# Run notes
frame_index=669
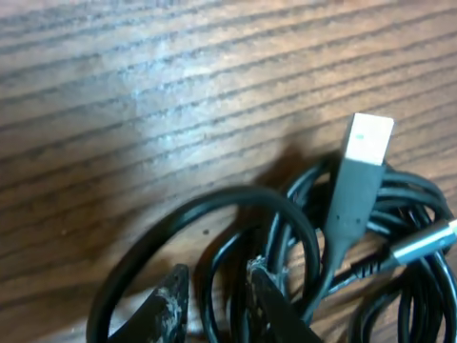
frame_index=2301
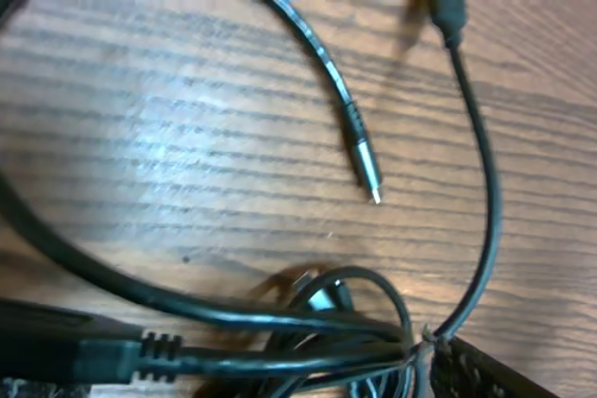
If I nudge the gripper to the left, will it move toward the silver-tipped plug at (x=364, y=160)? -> No.
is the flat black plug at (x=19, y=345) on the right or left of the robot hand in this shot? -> Left.
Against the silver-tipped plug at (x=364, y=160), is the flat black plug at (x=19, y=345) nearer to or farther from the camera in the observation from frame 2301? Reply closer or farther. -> Closer.
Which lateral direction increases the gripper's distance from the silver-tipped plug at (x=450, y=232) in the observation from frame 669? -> Left.
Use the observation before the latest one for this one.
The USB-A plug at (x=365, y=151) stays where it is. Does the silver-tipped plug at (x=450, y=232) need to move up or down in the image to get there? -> Up.
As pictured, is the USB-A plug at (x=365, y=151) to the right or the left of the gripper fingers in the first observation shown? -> Right.
